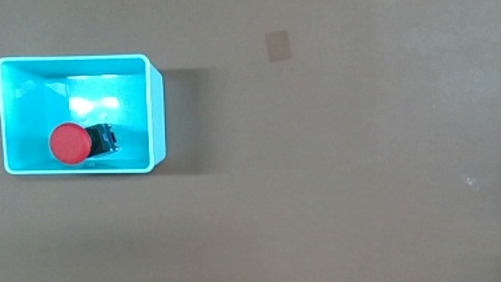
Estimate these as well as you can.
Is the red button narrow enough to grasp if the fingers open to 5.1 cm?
Yes
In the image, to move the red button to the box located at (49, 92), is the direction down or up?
up
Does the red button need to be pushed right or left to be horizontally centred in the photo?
right
